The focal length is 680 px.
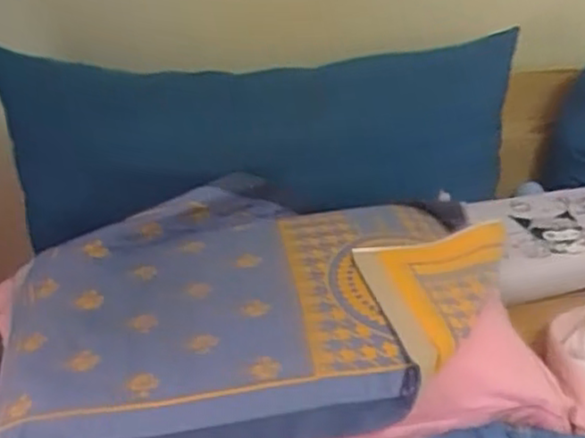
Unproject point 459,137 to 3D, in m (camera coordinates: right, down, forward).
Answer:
(0.311, -0.151, 1.256)

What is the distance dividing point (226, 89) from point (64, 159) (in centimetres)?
29.1

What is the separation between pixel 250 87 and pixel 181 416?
0.58 meters

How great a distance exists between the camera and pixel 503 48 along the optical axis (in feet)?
4.01

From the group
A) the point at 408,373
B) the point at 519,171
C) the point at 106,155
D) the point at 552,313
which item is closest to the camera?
the point at 408,373

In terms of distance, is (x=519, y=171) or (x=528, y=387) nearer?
(x=528, y=387)

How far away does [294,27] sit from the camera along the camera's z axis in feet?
3.59

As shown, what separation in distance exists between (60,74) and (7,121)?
11.1 cm

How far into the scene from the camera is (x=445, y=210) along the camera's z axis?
1.09m

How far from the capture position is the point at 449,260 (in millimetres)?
938

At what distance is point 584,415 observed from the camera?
0.83 metres

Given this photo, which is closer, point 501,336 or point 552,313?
point 501,336

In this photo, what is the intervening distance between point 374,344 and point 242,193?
1.126 feet

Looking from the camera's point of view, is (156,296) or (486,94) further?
(486,94)

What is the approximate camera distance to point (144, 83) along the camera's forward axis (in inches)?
44.42

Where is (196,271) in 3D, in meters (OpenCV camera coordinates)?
(-0.133, 0.073, 0.940)

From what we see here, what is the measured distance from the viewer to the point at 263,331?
0.84 metres

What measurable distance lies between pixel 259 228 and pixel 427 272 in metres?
0.26

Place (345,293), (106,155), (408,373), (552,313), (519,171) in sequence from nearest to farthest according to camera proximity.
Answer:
(408,373), (345,293), (552,313), (106,155), (519,171)

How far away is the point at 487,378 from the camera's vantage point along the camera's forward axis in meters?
0.81

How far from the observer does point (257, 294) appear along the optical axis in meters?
0.89

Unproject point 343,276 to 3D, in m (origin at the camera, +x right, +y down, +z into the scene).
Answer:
(0.068, 0.077, 0.904)

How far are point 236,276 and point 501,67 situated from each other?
644mm
